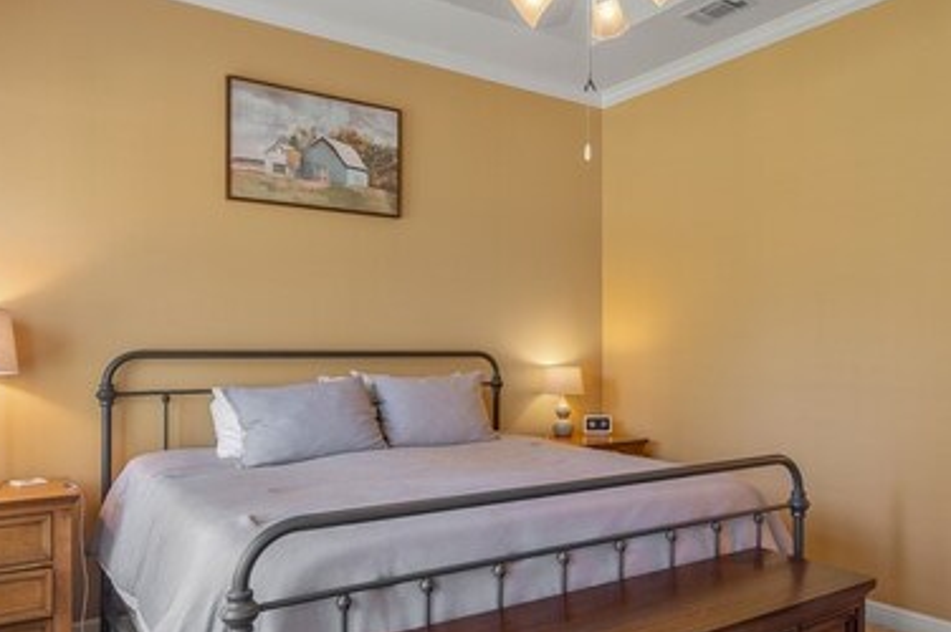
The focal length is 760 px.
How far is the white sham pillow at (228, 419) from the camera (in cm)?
353.7
